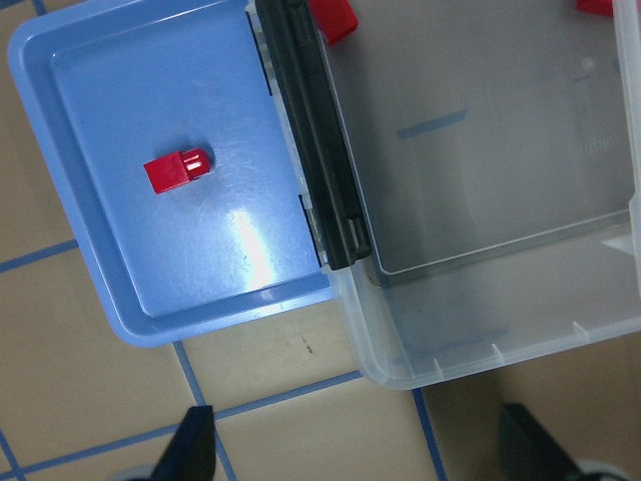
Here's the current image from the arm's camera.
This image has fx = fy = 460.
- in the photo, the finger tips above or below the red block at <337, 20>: Below.
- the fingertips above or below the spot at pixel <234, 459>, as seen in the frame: Above.
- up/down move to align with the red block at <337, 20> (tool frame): Up: 23cm.
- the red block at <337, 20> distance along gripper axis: 28cm.
